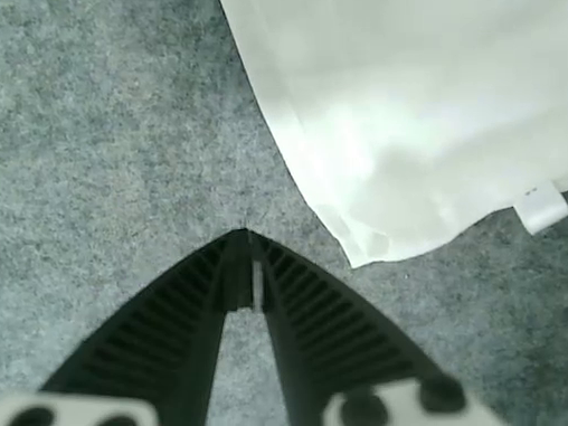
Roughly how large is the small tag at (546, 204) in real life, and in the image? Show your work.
Actual span ≈ 1.6 cm
Edges: (519, 218), (562, 197)
Span in the image = √((562 - 519)² + (218 - 197)²) = 48 px
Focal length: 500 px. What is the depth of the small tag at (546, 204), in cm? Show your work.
Distance = focal length × actual span / span in the image = 500 × 1.6 / 48 = 16.7 cm
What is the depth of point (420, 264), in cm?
18.5
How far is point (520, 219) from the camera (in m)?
0.178
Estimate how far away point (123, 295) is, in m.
0.186
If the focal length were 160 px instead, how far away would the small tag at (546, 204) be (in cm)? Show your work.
Distance = focal length × actual span / span in the image = 160 × 1.6 / 48 = 5.3 cm
